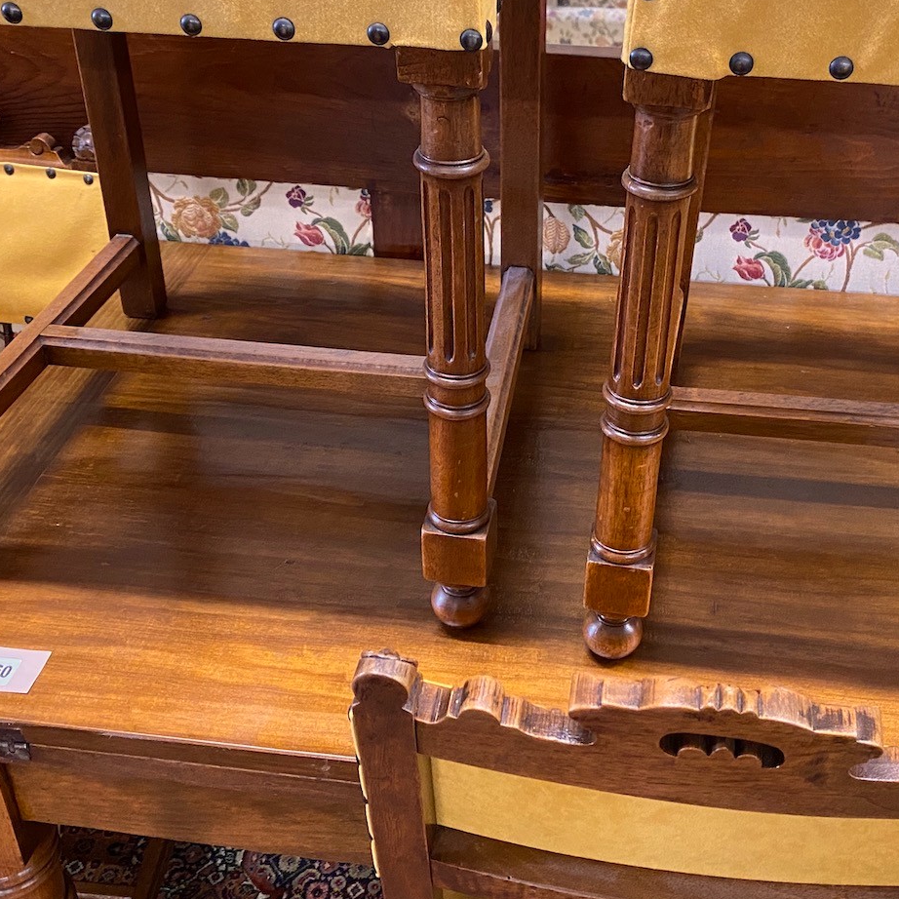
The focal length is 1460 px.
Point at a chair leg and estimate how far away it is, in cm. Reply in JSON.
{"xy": [453, 330], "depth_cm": 88.2}
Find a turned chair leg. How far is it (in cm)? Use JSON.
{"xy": [644, 351], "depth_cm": 86.6}
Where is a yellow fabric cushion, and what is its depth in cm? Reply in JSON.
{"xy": [699, 832], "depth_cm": 74.6}
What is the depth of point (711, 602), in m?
1.035
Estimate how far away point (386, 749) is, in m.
0.722
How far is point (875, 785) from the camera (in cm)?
68.7
